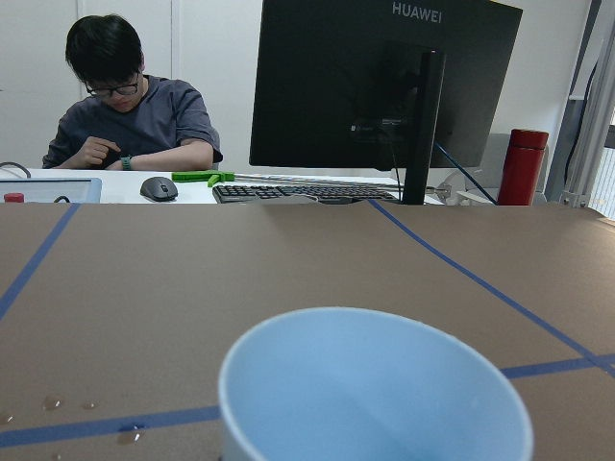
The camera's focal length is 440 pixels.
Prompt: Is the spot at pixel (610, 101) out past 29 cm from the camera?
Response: yes

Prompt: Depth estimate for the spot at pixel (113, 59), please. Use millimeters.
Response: 1160 mm

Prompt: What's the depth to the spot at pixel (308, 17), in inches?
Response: 25.8 in

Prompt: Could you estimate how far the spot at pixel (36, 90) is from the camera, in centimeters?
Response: 192.7 cm

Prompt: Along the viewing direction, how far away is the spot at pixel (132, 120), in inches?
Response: 52.1 in

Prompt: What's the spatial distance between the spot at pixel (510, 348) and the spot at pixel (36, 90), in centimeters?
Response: 219.5 cm

